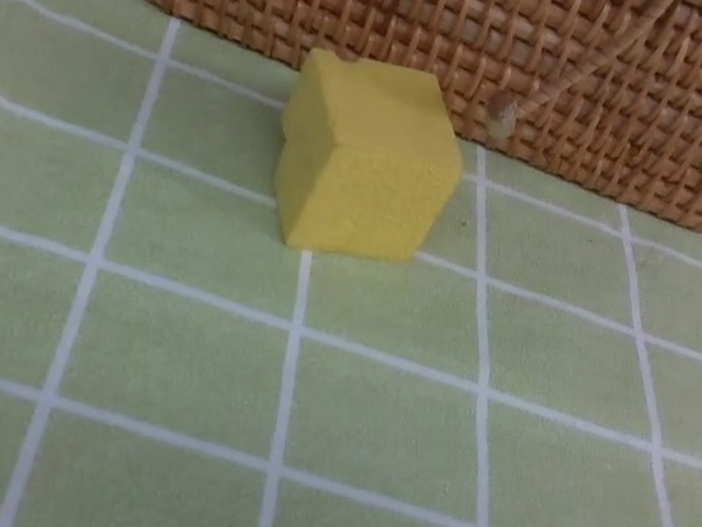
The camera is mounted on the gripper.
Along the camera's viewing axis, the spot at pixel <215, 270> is 26 centimeters out.
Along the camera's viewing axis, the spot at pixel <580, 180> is 33 centimeters out.
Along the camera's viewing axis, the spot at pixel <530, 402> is 28 centimeters out.
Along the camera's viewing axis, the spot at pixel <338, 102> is 27 centimeters out.
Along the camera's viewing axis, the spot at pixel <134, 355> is 24 centimeters out.
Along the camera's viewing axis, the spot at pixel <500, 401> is 28 centimeters out.
